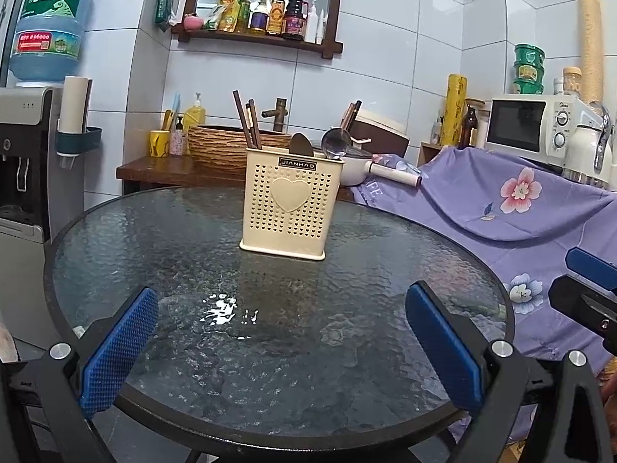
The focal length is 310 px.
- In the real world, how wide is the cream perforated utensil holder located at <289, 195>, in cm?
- 13.1 centimeters
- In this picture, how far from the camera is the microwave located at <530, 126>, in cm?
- 83.2 centimeters
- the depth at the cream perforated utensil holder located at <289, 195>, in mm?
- 450 millimeters
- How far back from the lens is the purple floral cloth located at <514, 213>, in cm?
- 74.9 centimeters
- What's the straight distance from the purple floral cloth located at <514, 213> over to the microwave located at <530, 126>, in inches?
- 14.6 inches
